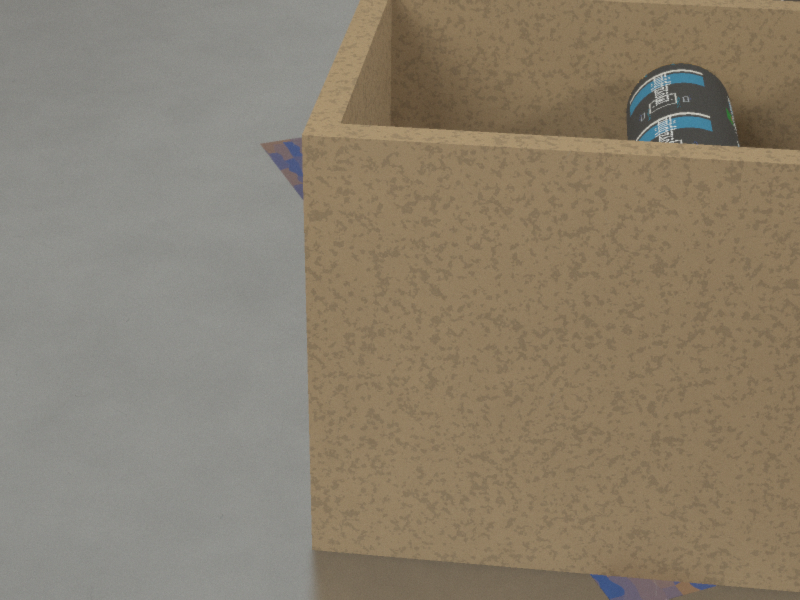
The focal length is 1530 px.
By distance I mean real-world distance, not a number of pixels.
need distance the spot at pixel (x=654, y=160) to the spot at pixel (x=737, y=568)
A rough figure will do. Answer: 21 centimetres
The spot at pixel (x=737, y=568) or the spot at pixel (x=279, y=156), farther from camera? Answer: the spot at pixel (x=279, y=156)
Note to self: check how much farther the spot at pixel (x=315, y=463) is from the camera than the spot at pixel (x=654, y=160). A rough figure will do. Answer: 10 centimetres
